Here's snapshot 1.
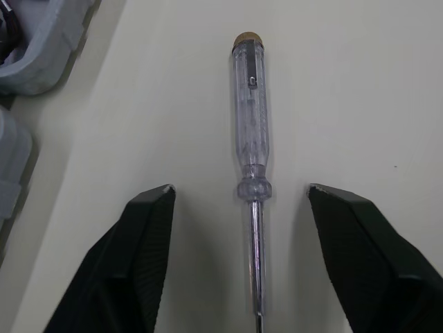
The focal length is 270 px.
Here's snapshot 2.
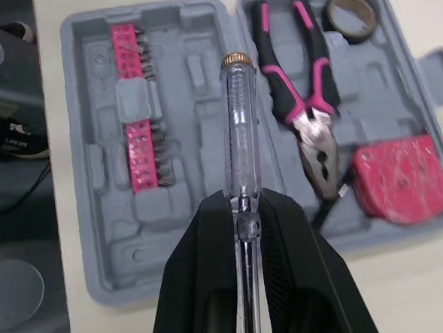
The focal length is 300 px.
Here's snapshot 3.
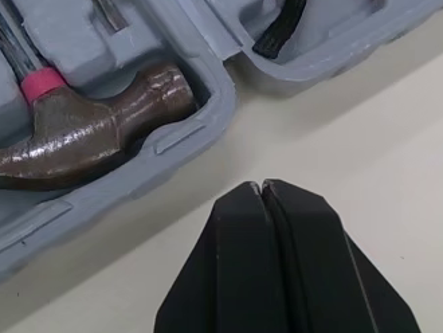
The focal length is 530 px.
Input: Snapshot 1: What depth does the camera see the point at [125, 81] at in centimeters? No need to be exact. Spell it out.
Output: twelve centimetres
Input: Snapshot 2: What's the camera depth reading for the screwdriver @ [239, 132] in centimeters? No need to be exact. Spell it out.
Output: eleven centimetres
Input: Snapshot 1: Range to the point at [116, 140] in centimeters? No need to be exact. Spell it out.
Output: eleven centimetres
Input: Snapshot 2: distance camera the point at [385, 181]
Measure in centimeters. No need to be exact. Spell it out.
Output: nineteen centimetres
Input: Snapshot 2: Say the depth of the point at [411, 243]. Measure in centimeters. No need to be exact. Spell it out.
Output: twenty centimetres
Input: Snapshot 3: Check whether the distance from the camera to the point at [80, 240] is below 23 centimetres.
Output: yes
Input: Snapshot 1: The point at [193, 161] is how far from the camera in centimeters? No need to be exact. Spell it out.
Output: eleven centimetres
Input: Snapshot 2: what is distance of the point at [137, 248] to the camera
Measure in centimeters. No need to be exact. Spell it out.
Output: eighteen centimetres
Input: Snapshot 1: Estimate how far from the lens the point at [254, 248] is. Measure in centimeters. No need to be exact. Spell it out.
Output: ten centimetres
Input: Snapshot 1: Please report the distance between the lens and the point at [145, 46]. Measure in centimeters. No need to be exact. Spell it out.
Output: thirteen centimetres
